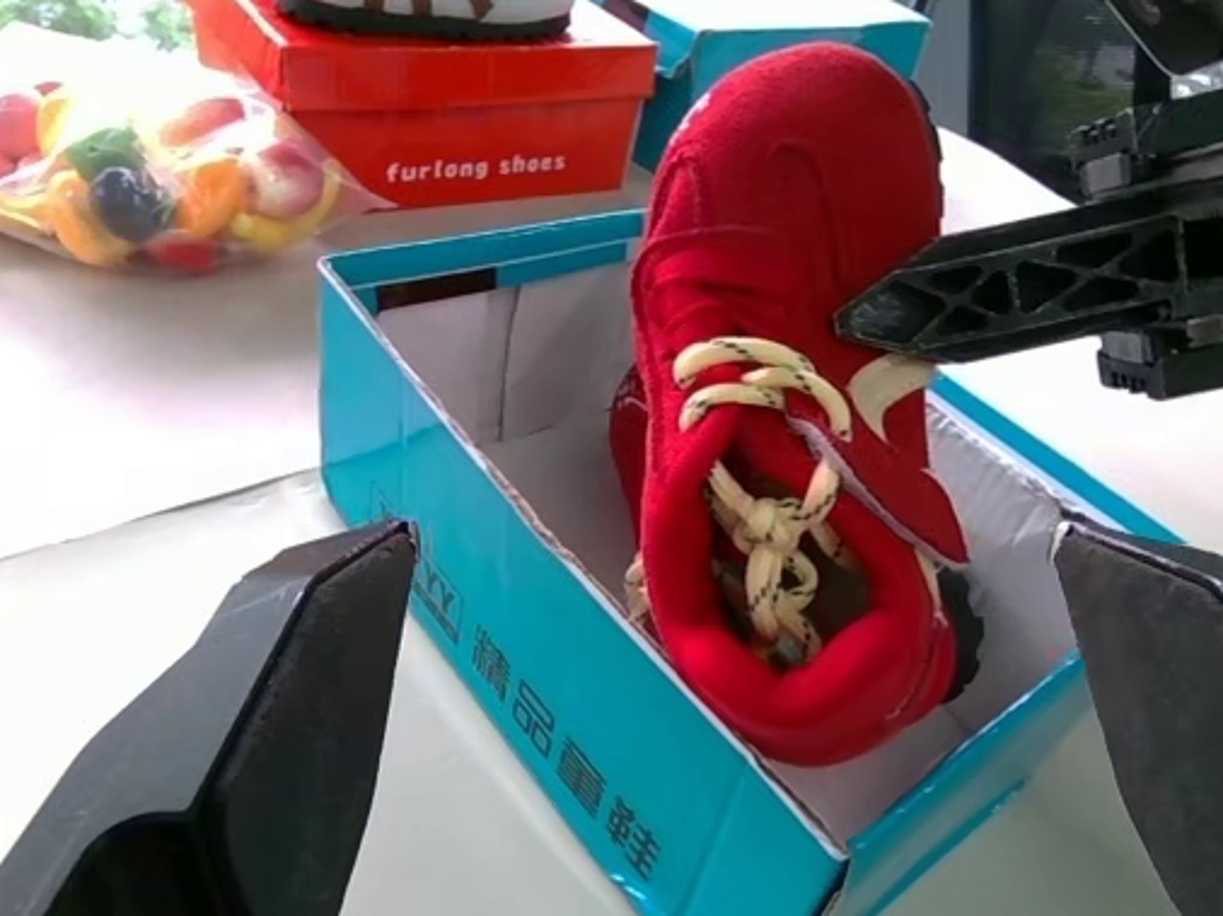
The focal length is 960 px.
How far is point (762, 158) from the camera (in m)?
0.191
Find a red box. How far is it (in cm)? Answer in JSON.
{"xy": [436, 124], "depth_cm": 42.1}
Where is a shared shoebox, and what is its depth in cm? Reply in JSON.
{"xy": [474, 349], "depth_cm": 29.5}
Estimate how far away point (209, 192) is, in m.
0.338
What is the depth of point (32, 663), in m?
0.244
